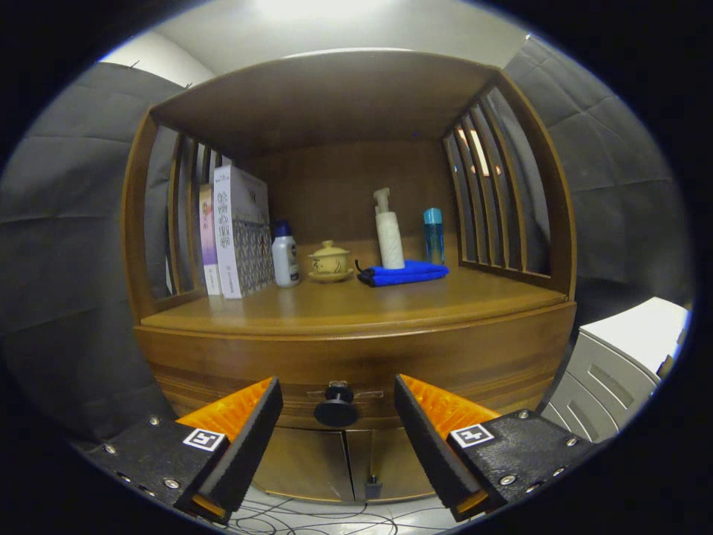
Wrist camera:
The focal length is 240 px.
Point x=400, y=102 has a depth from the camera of 34.0 centimetres.
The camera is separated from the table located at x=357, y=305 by 27.7 centimetres.
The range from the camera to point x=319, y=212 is 54.0 centimetres.
